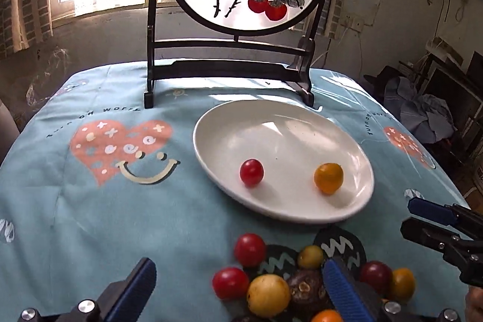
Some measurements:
compared to the red tomato at pixel column 250, row 248, is the white plate at pixel column 292, row 139 farther from or closer to the camera?
Farther
Does the red tomato at pixel column 250, row 248 span less than 2 in in width?
Yes
Vertically in the image, from the red tomato at pixel column 250, row 248 to the white plate at pixel column 292, row 139: up or down?
Up
